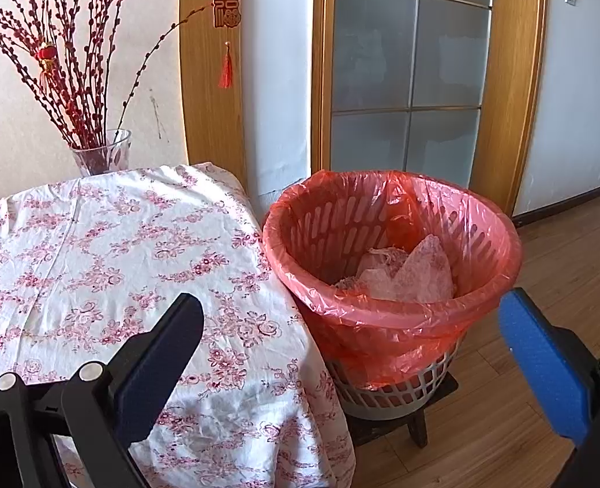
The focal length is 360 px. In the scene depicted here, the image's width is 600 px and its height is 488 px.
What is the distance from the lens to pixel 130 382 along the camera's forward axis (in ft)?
0.24

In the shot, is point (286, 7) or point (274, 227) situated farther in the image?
point (286, 7)

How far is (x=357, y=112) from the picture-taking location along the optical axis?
53.01 inches

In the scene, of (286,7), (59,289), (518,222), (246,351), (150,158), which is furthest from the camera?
(518,222)

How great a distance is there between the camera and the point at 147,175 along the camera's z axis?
496 mm

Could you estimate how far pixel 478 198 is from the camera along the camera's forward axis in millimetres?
412

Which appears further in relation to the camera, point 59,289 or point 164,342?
point 59,289

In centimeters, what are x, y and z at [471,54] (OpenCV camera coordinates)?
(76.7, -85.2, 131.7)

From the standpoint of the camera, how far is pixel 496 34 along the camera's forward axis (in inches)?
48.31

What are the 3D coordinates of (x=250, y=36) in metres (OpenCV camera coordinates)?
(-0.146, -0.529, 0.807)

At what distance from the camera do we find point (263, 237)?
1.202ft

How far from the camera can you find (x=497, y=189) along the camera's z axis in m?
1.51

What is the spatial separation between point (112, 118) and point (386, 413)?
0.91 meters

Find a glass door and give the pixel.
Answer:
(410, 47)

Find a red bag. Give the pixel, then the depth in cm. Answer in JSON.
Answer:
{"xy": [392, 272], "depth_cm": 44.1}

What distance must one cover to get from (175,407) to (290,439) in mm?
126

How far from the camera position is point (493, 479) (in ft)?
2.17

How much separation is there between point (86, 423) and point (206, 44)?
2.989 ft

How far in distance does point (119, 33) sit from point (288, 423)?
90.8 centimetres
